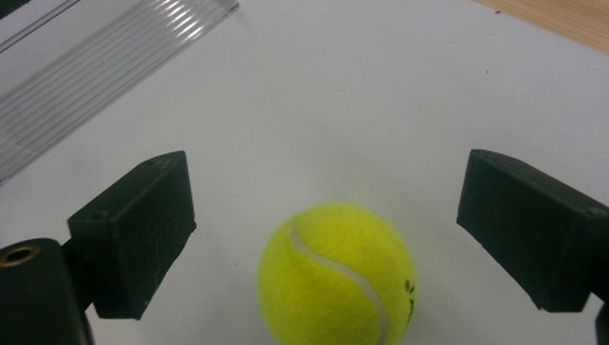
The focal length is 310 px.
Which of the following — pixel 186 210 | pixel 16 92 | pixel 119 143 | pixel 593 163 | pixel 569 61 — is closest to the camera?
pixel 186 210

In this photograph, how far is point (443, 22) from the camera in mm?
232

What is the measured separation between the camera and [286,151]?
0.21m

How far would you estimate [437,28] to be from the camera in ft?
0.76

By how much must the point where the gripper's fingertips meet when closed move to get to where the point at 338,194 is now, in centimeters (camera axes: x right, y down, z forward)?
(1.2, 0.7, 7.6)

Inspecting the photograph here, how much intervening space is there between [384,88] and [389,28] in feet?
0.19

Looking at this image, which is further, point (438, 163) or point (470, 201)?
point (438, 163)

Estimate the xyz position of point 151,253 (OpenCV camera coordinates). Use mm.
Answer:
(-36, 19, 73)

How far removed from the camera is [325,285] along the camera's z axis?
10.5 cm

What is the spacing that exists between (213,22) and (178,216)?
0.804ft

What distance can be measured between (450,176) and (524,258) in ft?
0.37

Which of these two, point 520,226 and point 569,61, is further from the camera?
point 569,61

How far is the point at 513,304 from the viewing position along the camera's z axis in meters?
0.15

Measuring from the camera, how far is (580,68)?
194 mm

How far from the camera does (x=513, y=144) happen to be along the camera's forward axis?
0.595 feet

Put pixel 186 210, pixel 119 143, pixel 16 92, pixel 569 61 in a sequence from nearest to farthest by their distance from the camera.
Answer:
1. pixel 186 210
2. pixel 569 61
3. pixel 119 143
4. pixel 16 92

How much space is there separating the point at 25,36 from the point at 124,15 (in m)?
0.12

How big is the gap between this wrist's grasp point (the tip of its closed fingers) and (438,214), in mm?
91

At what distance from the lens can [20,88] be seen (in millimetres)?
284

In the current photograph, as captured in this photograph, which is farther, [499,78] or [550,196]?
[499,78]

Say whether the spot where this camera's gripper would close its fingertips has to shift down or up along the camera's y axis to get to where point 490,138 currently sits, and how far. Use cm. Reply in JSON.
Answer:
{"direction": "up", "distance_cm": 2.7}

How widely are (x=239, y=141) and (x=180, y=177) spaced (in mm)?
134

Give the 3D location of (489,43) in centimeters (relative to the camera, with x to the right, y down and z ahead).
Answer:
(12.9, -8.9, 21.6)

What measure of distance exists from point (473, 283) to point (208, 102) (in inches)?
8.22

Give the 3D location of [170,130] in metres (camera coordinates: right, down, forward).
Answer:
(-0.100, -0.032, 0.234)

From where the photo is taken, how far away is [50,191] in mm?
229

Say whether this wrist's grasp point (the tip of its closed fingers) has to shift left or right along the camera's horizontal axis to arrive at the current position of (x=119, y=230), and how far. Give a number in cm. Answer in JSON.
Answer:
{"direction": "left", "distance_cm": 4.6}
